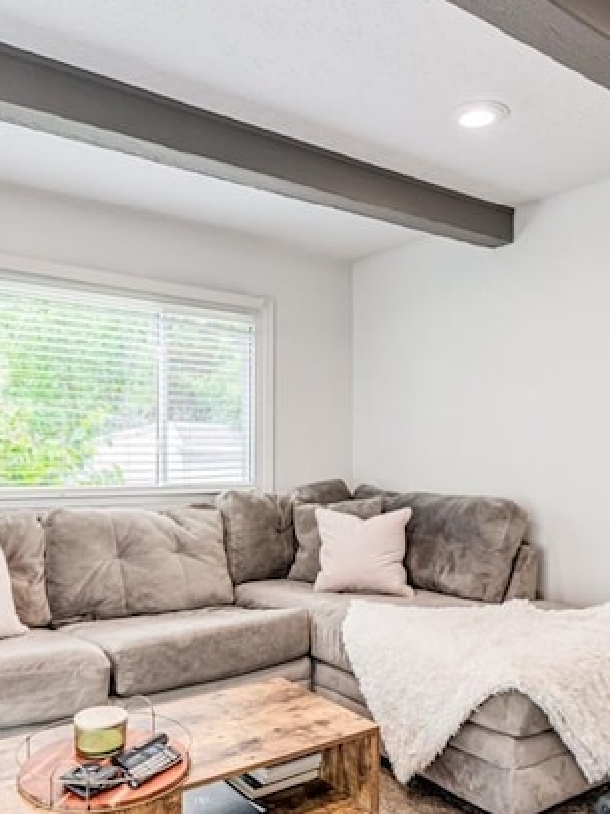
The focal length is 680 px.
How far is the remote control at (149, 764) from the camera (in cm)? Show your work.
Edge pixels: (124, 782), (180, 751)
Physical size parallel to the image plane: about 14.9 cm
Size in the image = sqrt((180 - 124)^2 + (782 - 751)^2) = 64 px
Depth = focal length * physical size / size in the image = 680 * 14.9 / 64 = 158.3 cm
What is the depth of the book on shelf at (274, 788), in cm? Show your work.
Edge pixels: (227, 781), (319, 776)
Physical size parallel to the image plane: about 25.6 cm
Size in the image = sqrt((319 - 227)^2 + (781 - 776)^2) = 92 px
Depth = focal length * physical size / size in the image = 680 * 25.6 / 92 = 189.2 cm
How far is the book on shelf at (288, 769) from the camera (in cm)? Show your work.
Edge pixels: (245, 777), (321, 757)
Physical size parallel to the image plane: about 21.6 cm
Size in the image = sqrt((321 - 245)^2 + (777 - 757)^2) = 79 px
Depth = focal length * physical size / size in the image = 680 * 21.6 / 79 = 185.9 cm
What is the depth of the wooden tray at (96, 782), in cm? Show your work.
Edge pixels: (16, 783), (189, 766)
Physical size parallel to the image plane: about 38.2 cm
Size in the image = sqrt((189 - 16)^2 + (783 - 766)^2) = 174 px
Depth = focal length * physical size / size in the image = 680 * 38.2 / 174 = 149.3 cm
